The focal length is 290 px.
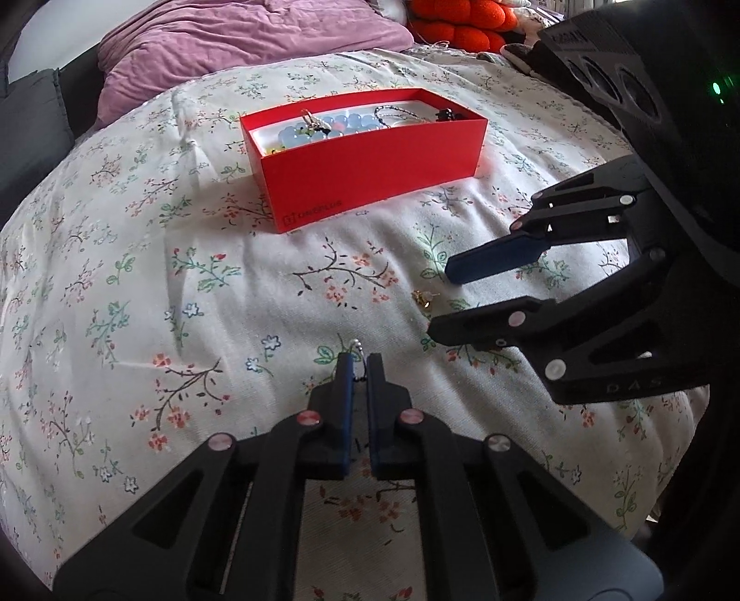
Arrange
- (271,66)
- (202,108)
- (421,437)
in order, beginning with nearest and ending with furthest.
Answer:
(421,437), (202,108), (271,66)

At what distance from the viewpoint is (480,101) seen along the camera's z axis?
1.155 feet

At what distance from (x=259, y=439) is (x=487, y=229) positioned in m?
0.181

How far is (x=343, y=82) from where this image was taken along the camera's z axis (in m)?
0.338

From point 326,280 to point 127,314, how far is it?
0.418 ft

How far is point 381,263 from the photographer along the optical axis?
0.162 meters

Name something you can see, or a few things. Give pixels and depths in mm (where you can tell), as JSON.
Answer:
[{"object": "red box", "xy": [370, 162], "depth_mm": 168}, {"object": "floral bedspread", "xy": [185, 286], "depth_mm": 144}, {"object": "purple pillow", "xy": [240, 42]}, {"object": "small gold earring", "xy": [422, 297], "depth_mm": 149}]

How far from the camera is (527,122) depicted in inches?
12.49

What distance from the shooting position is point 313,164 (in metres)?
0.152

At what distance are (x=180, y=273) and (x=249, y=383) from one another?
0.274 feet

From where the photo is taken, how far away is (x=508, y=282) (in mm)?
157

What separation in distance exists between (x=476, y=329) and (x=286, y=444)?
0.085 meters

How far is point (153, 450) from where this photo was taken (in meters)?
0.090

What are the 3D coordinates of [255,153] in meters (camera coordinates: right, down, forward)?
(-0.059, -0.080, 0.144)

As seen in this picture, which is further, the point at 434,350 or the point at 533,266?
the point at 533,266

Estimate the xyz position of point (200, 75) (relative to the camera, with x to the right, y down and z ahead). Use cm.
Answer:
(-32.6, -44.5, 39.0)

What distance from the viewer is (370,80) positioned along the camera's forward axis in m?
0.351

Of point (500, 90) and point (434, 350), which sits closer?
point (434, 350)
